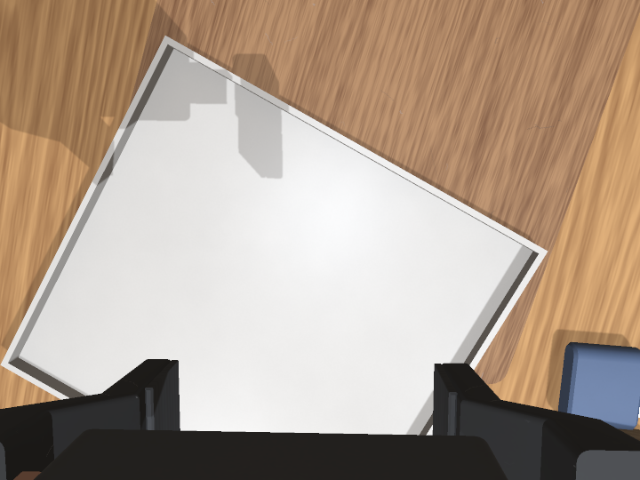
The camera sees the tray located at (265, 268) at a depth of eleven inches.
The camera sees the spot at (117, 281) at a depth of twelve inches.
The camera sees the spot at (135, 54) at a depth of eleven inches.
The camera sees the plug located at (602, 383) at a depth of eleven inches.
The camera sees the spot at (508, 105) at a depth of eleven inches.
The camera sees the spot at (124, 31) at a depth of eleven inches.
